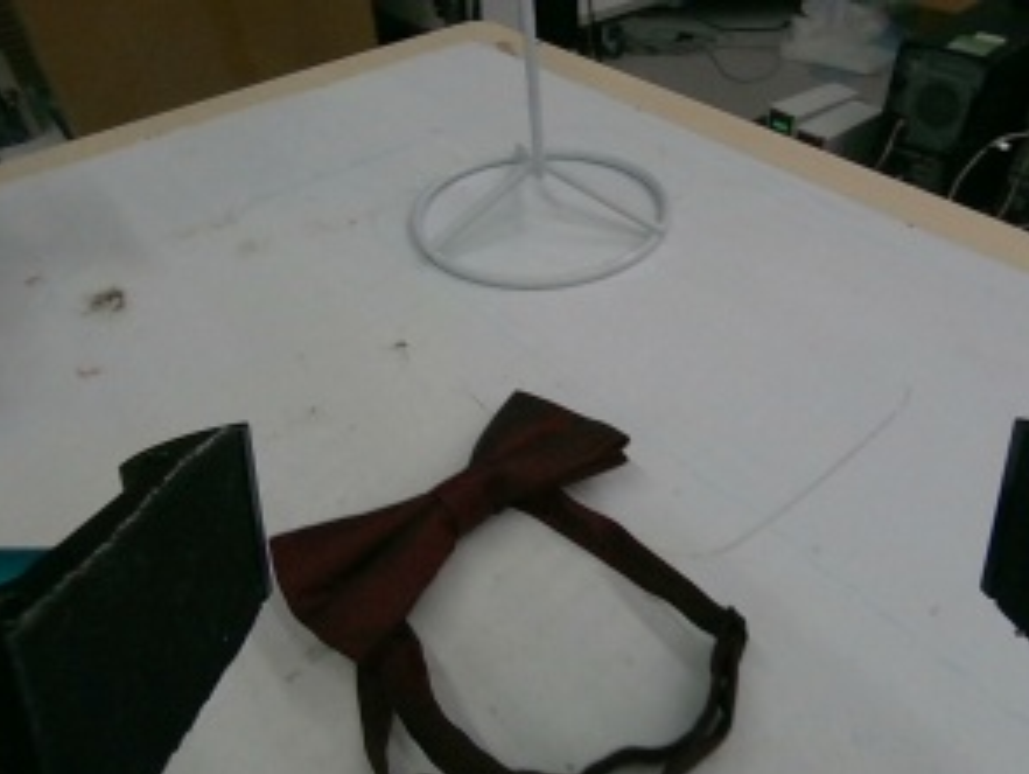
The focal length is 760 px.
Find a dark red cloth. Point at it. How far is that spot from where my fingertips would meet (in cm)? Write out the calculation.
Where the fingertips would meet: at (602, 477), depth ~ 11.2 cm
Dark red cloth: at (358, 565), depth ~ 23.1 cm
Forward = object depth - fingertip depth = 23.1 - 11.2 = 11.9 cm
Right of the fingertips ~ -6.4 cm
Down from the fingertips ~ 3.6 cm
Straight-line distance = sqrt(forward**2 + right**2 + down**2) = sqrt(11.9**2 + (-6.4)**2 + 3.6**2) = 14.0 cm
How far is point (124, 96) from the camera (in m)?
1.629
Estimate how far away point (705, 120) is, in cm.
51.5
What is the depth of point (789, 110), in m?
1.722
